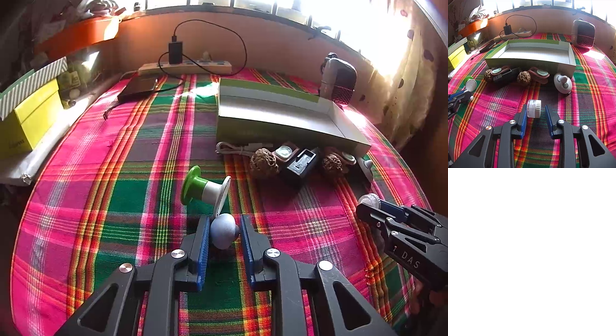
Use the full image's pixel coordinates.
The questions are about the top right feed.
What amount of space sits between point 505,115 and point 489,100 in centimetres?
5.4

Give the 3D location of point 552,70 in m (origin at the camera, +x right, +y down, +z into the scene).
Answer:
(0.046, -0.029, 0.169)

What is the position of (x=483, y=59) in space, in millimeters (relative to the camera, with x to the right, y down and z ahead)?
(-208, -105, 282)

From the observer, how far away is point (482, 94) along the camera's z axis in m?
0.16

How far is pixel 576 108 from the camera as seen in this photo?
0.390 feet

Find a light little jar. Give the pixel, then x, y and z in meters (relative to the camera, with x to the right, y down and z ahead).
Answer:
(534, 108), at (0.003, 0.035, 0.107)

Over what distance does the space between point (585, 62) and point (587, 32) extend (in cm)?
15.9

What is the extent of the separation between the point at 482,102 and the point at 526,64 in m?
0.13

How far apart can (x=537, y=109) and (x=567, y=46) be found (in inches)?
9.65

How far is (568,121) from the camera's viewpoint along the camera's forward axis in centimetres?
10.7

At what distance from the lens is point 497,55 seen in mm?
252

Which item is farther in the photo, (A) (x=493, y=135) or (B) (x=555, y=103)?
(B) (x=555, y=103)

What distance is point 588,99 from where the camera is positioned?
4.97 inches

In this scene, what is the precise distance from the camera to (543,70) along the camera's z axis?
156 millimetres

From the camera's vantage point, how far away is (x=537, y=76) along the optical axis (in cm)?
15.5

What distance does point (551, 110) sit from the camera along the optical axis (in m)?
0.10

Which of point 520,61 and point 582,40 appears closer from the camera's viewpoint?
point 520,61

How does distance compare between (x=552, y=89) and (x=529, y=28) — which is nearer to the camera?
(x=552, y=89)
